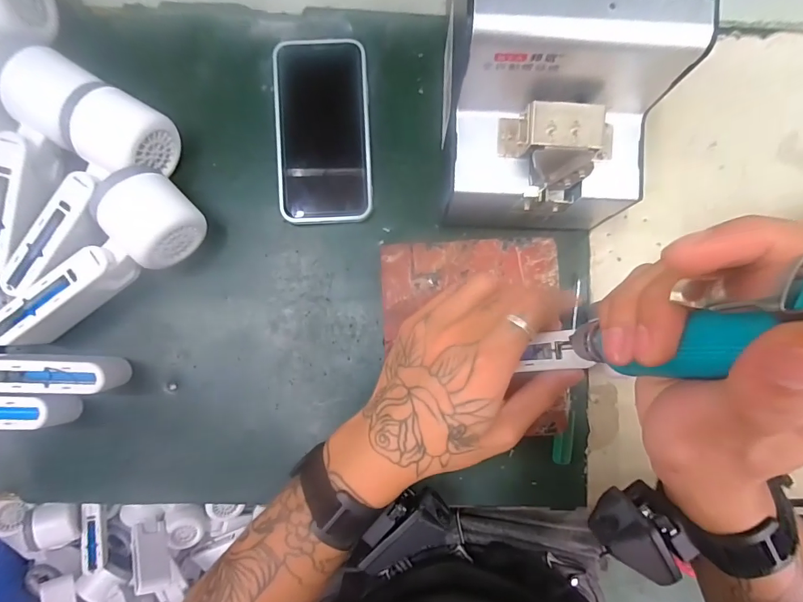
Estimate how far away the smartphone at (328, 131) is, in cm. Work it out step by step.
Edge pixels: (318, 40), (327, 223)
Actual size across the line of sight ≈ 14.7 cm
Size in pixels = sqrt((327 - 318)^2 + (223 - 40)^2) = 183 px
Focal length ≈ 430 px
Distance = focal length * actual size / size in pixels = 430 * 14.7 / 183 = 34.5 cm
